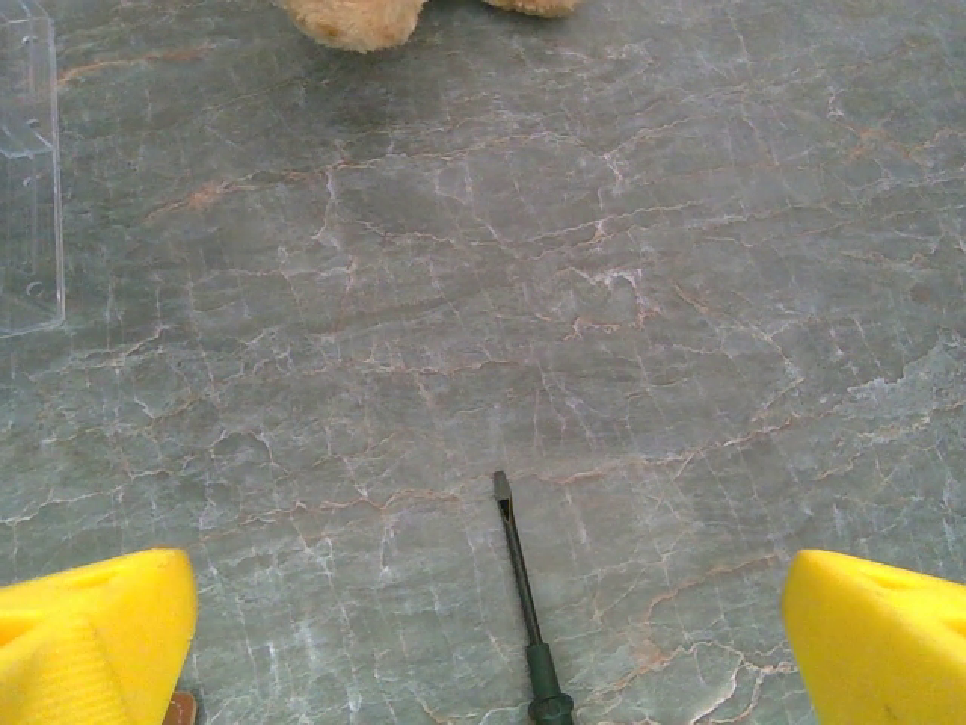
Give the end-effector-frame move to the teddy bear at (359, 26), all three parts. I need it in mm. 52 mm left, 89 mm up, 200 mm forward.
